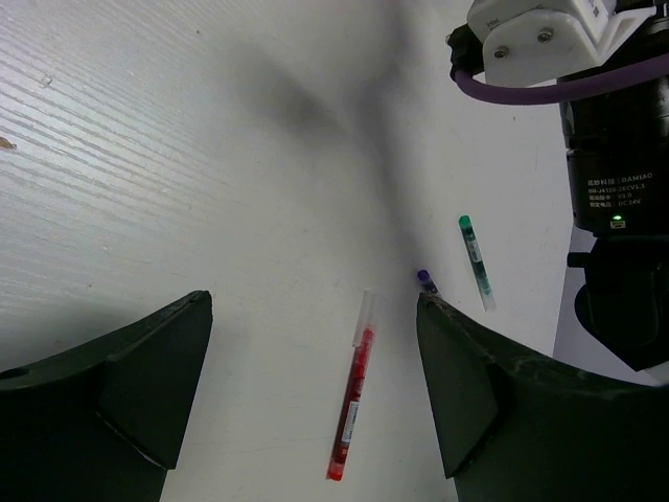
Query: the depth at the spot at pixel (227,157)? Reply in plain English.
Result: It's 21.9 cm away.
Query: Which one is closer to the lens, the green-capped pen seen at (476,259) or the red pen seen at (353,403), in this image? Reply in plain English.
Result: The closer one is the red pen.
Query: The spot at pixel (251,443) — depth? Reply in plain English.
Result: The spot at pixel (251,443) sits about 24.5 cm away.
